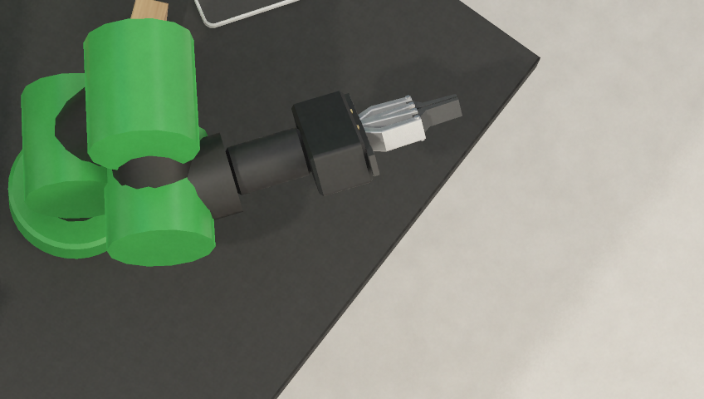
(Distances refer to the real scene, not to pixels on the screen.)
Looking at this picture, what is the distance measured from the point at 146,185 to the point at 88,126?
3.10 inches

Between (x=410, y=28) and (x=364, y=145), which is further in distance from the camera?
(x=410, y=28)

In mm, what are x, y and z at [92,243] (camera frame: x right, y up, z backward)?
(-251, -43, -2274)

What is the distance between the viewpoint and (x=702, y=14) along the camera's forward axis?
3.53 metres

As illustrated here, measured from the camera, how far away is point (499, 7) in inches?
137.59

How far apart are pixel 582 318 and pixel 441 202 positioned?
0.856 ft

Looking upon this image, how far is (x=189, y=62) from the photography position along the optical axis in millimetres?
2090

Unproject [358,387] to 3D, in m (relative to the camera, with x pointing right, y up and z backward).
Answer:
(0.009, -0.261, -3.258)

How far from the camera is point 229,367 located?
2.28 metres

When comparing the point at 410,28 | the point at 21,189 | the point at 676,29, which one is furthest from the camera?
the point at 676,29

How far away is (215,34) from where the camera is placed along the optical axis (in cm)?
240.5

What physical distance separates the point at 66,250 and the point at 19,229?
0.06 m

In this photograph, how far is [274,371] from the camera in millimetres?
2284

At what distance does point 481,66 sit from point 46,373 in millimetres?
551

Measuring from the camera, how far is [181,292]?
7.552ft

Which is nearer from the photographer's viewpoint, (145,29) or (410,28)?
(145,29)

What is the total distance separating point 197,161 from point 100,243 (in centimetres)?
19.5

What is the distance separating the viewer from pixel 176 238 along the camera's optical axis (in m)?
2.12

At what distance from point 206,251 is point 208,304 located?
0.497 ft

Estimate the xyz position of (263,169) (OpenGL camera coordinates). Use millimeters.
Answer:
(-81, 27, -2144)

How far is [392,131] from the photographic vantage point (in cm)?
214.4

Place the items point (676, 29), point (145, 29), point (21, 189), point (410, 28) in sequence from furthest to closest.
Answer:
point (676, 29), point (410, 28), point (21, 189), point (145, 29)
